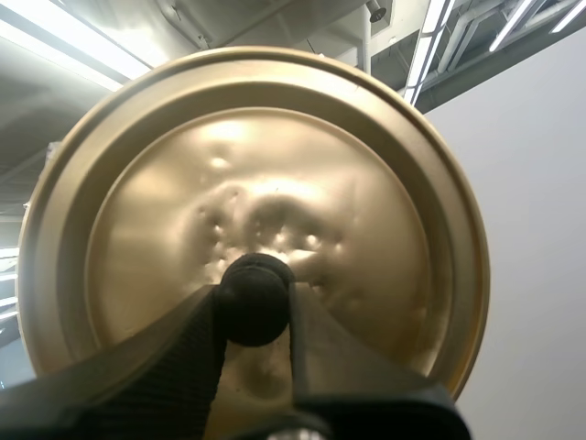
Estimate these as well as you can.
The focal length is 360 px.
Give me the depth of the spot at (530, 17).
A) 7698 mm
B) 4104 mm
B
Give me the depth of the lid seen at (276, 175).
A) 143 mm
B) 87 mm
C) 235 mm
A
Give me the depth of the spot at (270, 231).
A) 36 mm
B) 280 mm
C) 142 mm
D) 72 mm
C
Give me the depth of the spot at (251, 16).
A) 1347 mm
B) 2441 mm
B
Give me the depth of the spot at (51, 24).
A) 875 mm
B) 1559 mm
B
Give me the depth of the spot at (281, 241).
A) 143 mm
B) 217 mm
A
